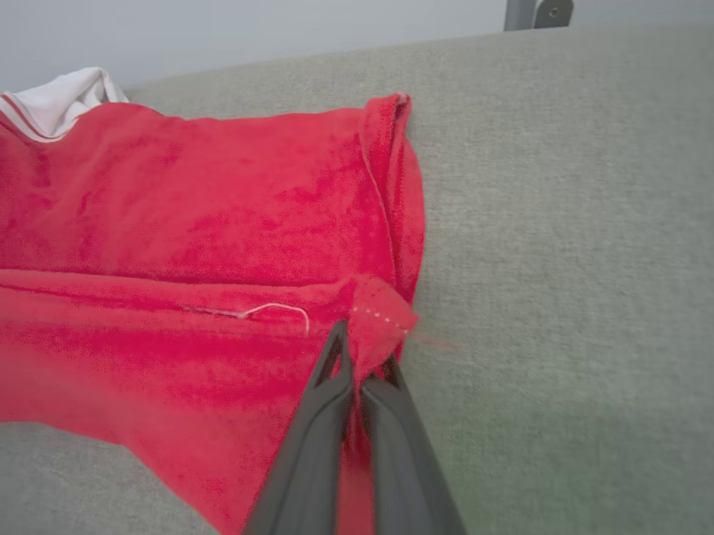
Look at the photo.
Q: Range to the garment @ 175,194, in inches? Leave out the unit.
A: 9.0
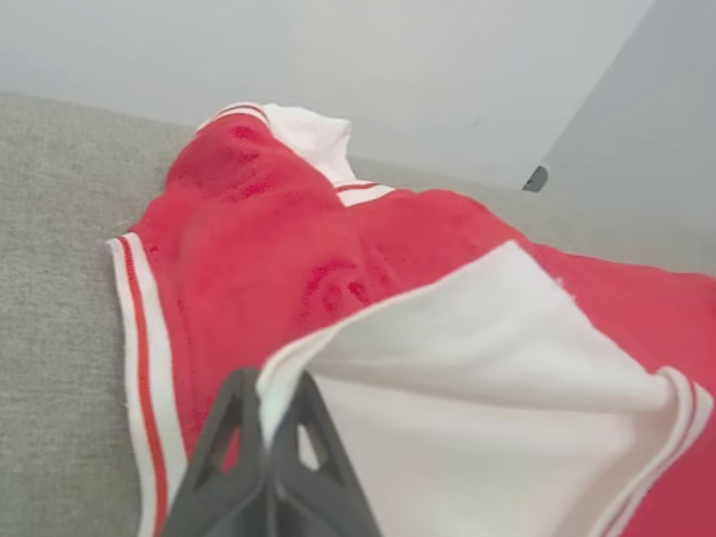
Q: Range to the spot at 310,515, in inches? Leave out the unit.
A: 2.9
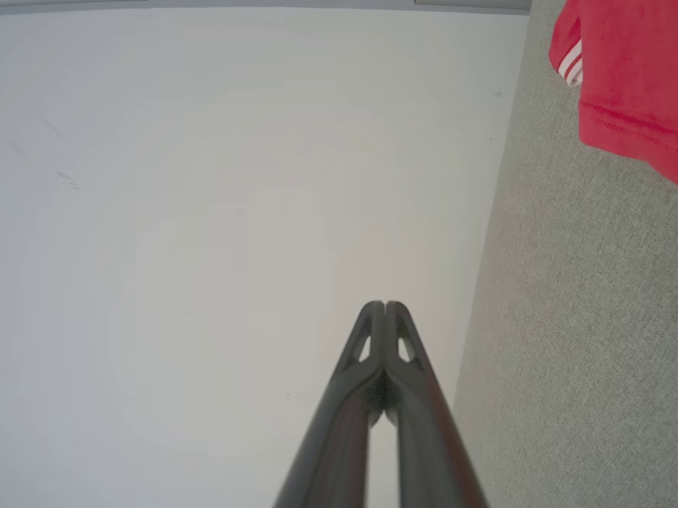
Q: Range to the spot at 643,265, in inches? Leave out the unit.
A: 6.3
